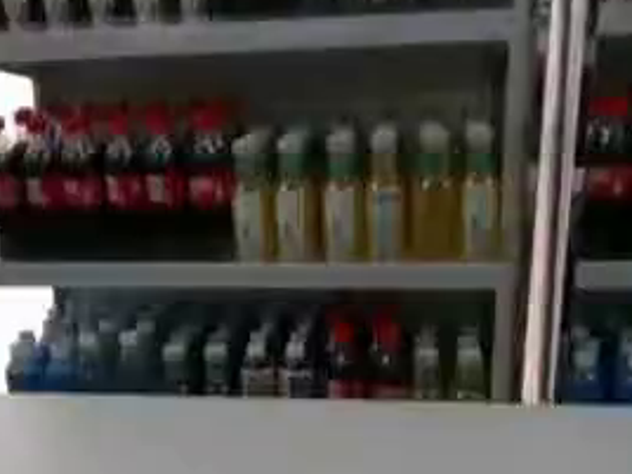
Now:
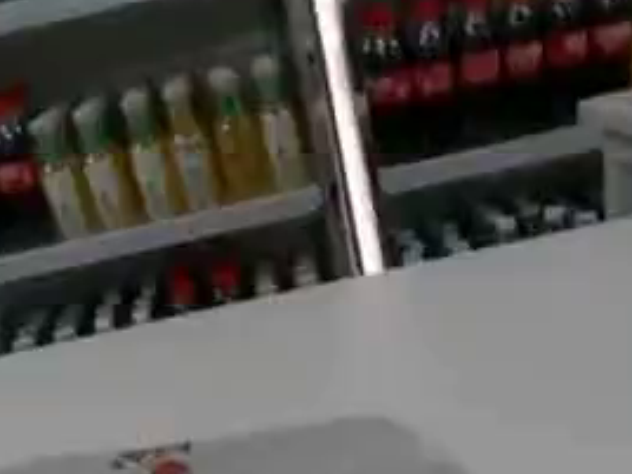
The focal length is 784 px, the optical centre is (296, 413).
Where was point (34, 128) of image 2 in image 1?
[237, 147]
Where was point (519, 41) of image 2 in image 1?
out of view
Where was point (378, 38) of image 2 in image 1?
[603, 127]
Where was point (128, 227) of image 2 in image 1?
[304, 262]
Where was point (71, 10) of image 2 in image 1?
[303, 42]
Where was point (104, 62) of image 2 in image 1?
[316, 94]
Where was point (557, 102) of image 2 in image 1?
out of view
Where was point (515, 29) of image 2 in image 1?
out of view
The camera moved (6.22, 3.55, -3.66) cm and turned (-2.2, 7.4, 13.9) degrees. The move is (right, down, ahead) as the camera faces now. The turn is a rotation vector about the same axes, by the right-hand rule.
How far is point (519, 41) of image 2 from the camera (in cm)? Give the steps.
In image 1: out of view, so can't triangulate
Depth ≈ 120.2 cm
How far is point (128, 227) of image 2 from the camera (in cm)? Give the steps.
In image 1: (304, 262)
Lens distortion: small
Without the rotation = (304, 262) rotated by (2.2, -7.4, -13.9) degrees = (162, 244)
Shift in x = 162 - 128 = 34 px
Pixels from centre = 162 - 296 = -134 px
Depth = (focal length · move right - pixels from centre · move ahead) / shift = (784 · 6.22 - (-134) · (-3.66)) / 34 = (4876.48 - 490.44) / 34 = 4386.04 / 34 = 129.0 cm
